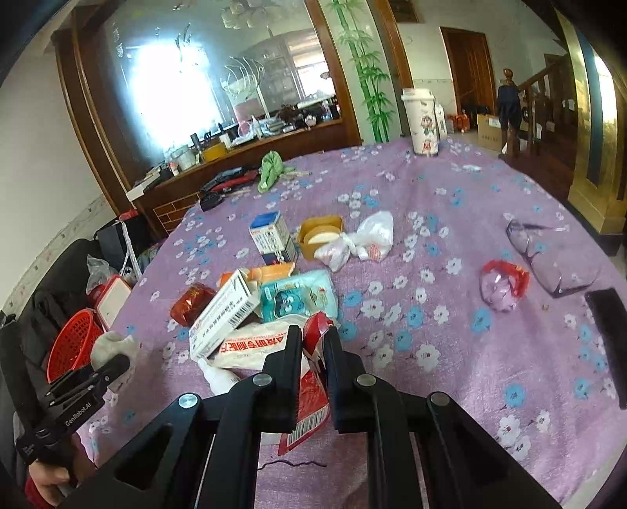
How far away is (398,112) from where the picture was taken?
0.83m

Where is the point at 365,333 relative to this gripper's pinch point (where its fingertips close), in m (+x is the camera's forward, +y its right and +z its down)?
(0.096, 0.054, 0.025)

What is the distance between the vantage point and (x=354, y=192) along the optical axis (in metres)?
0.46

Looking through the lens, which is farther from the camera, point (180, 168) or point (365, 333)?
point (180, 168)

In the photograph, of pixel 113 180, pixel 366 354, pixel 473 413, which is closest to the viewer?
pixel 473 413

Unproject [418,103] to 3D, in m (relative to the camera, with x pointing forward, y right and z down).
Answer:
(0.436, 0.266, -0.406)

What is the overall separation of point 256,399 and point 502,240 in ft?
1.12

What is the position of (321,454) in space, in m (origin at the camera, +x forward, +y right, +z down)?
(0.148, 0.010, 0.145)

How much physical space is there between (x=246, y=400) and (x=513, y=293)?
24.0 centimetres

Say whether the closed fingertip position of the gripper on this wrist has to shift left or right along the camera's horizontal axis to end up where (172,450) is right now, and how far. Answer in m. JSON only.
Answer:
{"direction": "left", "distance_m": 0.035}

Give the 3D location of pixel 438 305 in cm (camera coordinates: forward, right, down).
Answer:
(22.1, 13.3, 3.6)

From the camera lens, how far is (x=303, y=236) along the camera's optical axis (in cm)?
35.5

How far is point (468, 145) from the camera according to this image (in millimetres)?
523

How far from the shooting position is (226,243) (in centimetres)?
44.6

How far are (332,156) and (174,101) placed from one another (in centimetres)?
97.9

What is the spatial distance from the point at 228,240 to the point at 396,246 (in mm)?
313

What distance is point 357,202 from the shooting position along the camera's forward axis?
1.395ft

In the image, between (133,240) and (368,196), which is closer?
(368,196)

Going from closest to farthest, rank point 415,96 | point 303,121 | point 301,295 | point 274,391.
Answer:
point 274,391, point 301,295, point 415,96, point 303,121

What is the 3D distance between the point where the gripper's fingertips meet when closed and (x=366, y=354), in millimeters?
101

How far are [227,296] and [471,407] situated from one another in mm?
260

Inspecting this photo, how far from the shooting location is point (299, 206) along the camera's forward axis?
1.545ft

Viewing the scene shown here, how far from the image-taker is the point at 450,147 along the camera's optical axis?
1.728 feet

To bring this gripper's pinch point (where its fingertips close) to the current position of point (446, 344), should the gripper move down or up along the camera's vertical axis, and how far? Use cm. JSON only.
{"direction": "down", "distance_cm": 3.2}

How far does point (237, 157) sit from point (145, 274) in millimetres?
618

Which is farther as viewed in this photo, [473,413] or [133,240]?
[133,240]

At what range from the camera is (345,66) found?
26.57 inches
